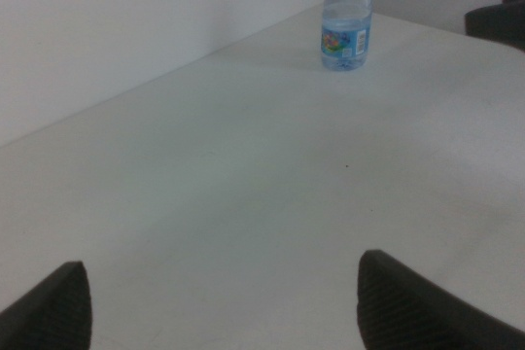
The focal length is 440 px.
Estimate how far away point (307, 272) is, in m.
0.378
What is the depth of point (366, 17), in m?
0.585
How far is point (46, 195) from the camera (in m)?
0.515
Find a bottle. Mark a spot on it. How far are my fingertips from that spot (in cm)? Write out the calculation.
Where the fingertips would meet: at (233, 282), depth ~ 11.9 cm
Bottle: at (340, 54), depth ~ 62.1 cm
Ahead = object depth - fingertip depth = 62.1 - 11.9 = 50.2 cm
Right of the fingertips ~ 16.7 cm
Down from the fingertips ~ -20.0 cm
Straight-line distance = sqrt(ahead**2 + right**2 + down**2) = sqrt(50.2**2 + 16.7**2 + (-20.0)**2) = 56.6 cm
